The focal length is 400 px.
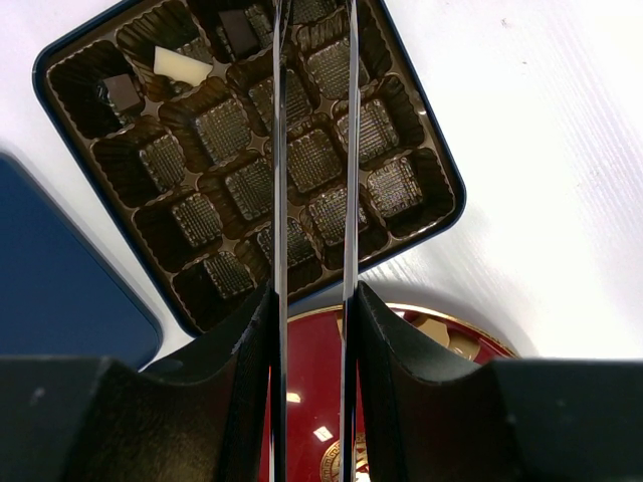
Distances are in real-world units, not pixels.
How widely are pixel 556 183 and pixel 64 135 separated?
309 mm

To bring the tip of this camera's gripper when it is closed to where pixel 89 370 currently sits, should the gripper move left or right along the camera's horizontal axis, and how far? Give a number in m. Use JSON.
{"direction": "left", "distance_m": 0.017}

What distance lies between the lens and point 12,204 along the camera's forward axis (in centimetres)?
27.4

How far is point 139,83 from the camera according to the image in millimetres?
232

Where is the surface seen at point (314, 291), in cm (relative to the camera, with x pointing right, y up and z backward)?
(-0.4, -2.8, -23.1)

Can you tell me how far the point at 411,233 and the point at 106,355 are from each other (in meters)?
0.244

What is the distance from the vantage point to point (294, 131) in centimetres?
25.5

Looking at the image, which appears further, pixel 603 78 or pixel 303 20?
pixel 603 78

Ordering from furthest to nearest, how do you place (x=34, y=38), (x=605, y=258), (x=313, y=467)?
(x=313, y=467) > (x=605, y=258) > (x=34, y=38)

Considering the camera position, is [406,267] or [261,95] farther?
[406,267]

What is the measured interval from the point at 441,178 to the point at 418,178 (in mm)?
34

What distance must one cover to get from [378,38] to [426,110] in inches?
1.86

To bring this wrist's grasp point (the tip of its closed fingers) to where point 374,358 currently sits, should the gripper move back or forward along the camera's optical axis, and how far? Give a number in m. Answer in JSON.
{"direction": "back", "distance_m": 0.065}

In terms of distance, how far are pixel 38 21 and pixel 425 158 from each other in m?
0.260

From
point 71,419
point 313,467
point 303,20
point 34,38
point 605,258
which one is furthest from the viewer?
point 313,467

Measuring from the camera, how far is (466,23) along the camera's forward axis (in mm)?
253

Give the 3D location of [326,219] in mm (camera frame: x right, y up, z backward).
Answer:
(2, 16, -270)

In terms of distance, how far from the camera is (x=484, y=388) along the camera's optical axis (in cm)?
3.8

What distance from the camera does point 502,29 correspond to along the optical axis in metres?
0.254

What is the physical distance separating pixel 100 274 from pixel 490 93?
0.300 m

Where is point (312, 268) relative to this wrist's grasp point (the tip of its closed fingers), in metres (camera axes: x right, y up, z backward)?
(-0.003, 0.002, -0.103)

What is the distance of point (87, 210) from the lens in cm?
27.5

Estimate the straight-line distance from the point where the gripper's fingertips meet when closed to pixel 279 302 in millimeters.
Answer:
20

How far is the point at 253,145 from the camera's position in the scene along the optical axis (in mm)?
250

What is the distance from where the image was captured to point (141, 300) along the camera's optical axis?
0.289 meters

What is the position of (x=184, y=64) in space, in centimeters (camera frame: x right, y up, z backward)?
(-8.2, 10.6, -23.3)

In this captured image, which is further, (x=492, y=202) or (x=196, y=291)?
(x=492, y=202)
